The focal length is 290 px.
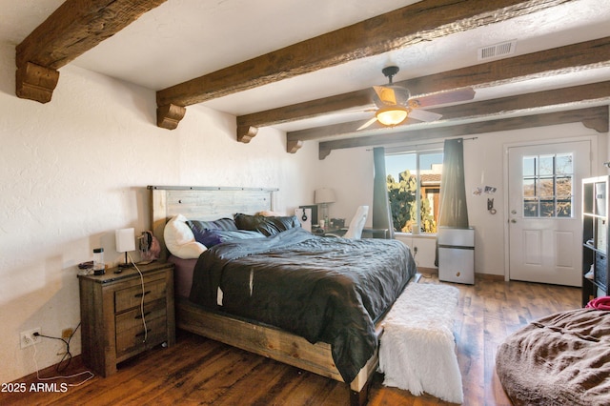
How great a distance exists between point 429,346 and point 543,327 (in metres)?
1.20

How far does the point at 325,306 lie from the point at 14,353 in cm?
221

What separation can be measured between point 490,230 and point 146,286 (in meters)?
4.69

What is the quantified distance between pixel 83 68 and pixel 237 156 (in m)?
1.89

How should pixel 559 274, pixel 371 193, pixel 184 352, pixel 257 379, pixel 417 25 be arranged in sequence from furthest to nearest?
pixel 371 193, pixel 559 274, pixel 184 352, pixel 257 379, pixel 417 25

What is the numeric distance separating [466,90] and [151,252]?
3186 millimetres

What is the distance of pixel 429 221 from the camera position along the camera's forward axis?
5.16 metres

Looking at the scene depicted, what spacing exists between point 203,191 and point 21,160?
158 centimetres

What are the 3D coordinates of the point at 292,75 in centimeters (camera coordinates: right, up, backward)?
(-10, 98, -225)

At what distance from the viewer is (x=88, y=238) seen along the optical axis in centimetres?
245

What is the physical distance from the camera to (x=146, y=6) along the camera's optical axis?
141cm

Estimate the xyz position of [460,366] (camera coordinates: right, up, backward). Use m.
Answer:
(1.18, -1.24, -2.22)

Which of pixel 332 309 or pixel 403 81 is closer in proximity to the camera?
pixel 332 309

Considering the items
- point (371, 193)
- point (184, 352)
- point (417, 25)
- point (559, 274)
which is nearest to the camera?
point (417, 25)

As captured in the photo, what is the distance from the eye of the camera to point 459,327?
2.88m

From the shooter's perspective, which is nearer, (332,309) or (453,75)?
(332,309)

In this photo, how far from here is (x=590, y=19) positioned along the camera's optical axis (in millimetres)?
1916

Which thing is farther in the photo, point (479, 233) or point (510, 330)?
point (479, 233)

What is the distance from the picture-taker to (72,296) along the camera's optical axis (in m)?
2.35

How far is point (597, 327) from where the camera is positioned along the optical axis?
2.07 meters

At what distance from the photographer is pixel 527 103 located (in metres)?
3.31

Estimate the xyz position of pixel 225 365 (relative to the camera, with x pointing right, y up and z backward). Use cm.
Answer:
(-62, -127, -228)

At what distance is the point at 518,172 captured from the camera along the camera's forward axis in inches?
172
